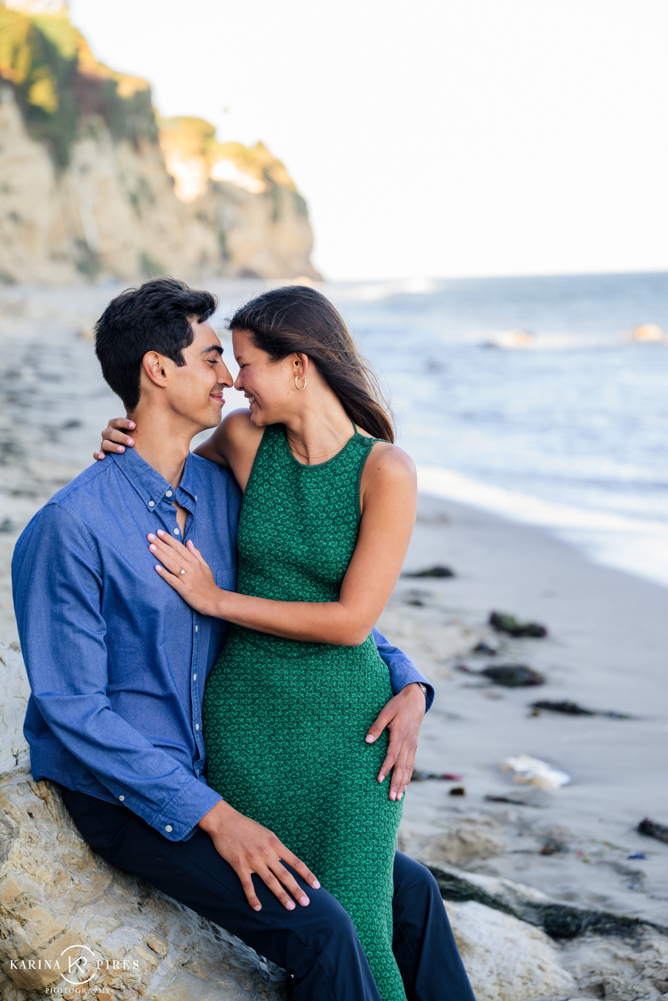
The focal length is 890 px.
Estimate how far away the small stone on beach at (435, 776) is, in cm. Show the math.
Endpoints: (411, 776), (461, 776)
Real span ≈ 23.8 cm
Apparent span = 461 − 411 = 50 px
Distance from the camera = focal length × real span ÷ apparent span = 890 × 23.8 ÷ 50 = 423.6 cm
